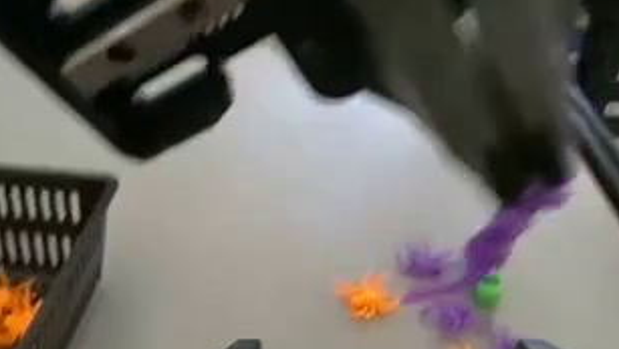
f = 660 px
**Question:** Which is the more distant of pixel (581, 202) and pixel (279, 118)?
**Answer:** pixel (279, 118)

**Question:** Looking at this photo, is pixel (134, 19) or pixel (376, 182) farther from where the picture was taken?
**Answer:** pixel (376, 182)

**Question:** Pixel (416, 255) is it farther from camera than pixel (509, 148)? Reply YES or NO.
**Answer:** YES

